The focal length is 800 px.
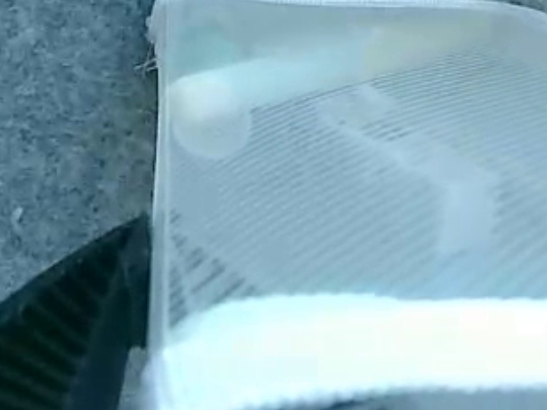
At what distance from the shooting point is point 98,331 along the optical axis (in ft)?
0.350

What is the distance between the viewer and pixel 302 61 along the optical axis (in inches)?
10.74

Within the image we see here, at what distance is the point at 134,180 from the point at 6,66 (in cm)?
5.9

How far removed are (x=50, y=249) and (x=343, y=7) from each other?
0.444ft

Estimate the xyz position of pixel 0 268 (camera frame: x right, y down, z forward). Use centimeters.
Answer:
(-9.2, 2.2, 26.5)

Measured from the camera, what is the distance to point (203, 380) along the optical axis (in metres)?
0.091

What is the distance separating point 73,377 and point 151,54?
195 millimetres

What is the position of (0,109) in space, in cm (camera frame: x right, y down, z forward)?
(-9.3, -3.2, 26.4)

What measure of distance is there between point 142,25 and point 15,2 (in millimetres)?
45

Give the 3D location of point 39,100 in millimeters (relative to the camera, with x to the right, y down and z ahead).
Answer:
(-80, -36, 267)

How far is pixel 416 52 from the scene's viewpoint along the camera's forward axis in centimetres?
28.7

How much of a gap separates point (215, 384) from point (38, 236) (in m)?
0.192

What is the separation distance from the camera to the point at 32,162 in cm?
26.7

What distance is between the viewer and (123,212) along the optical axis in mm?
275

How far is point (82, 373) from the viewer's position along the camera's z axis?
0.099 meters

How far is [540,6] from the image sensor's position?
1.026ft

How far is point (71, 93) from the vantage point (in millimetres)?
270
